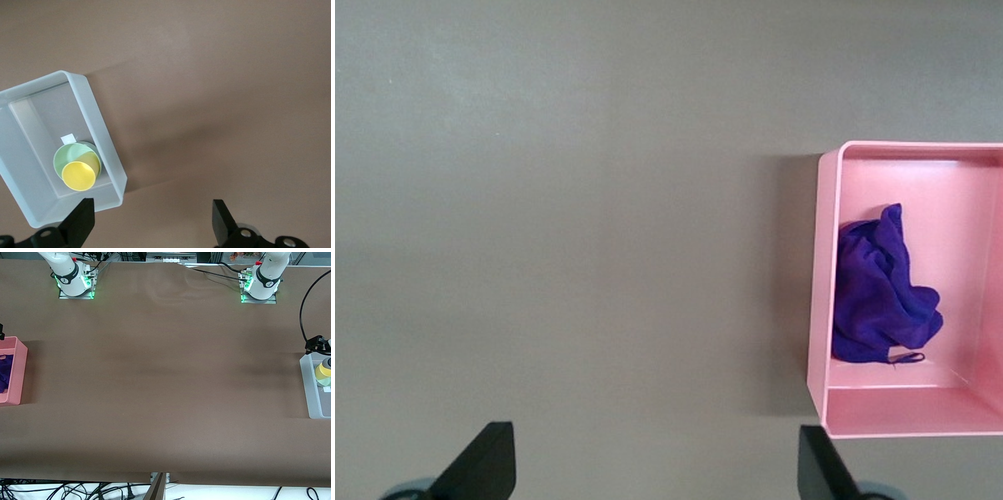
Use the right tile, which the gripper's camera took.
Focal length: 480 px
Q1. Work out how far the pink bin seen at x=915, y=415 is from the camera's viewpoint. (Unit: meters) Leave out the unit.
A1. 0.549

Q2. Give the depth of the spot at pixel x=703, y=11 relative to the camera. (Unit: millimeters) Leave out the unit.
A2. 541

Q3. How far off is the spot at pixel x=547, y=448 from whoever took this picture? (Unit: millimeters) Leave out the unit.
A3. 637

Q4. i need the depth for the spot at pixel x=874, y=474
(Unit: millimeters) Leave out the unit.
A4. 636

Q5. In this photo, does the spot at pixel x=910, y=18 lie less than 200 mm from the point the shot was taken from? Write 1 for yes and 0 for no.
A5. 0

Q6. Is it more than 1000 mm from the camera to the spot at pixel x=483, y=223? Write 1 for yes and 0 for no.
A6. 0

